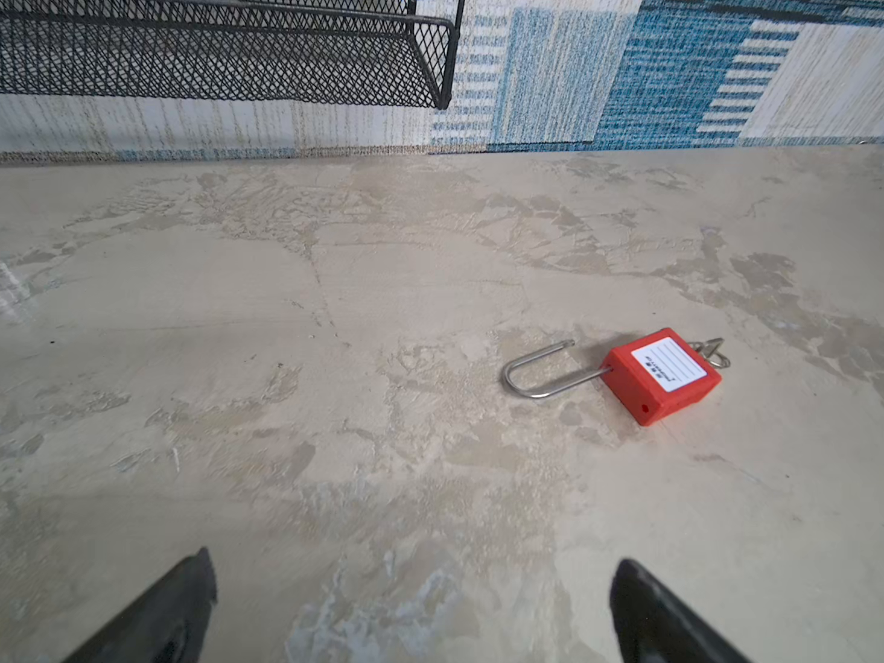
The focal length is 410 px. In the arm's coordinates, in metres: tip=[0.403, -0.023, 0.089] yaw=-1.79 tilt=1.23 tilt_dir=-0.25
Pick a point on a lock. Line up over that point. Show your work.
Lock: pixel (658, 373)
Going straight down, the gripper lands at: (396, 648)
Error right in the picture ≈ 0.136 m
Error up in the picture ≈ 0.109 m
Picture right, in the arm's axes = (cos(yaw), sin(yaw)) = (cos(-1.79), sin(-1.79)) = (-0.217, -0.976)
Picture up, in the arm's axes = (-sin(yaw), cos(yaw)) = (0.976, -0.217)
Move = error right · picture right + error up · picture up = 0.136 · (-0.217, -0.976) + 0.109 · (0.976, -0.217) = (0.077, -0.156) m
New position = tip + move = (0.403, -0.023) + (0.077, -0.156) = (0.480, -0.179) m
Length of the move = √(0.077² + (-0.156)²) = 0.174 m
Lined up before moving (within 0.02 m)? 0.174 ≥ 0.02, so no
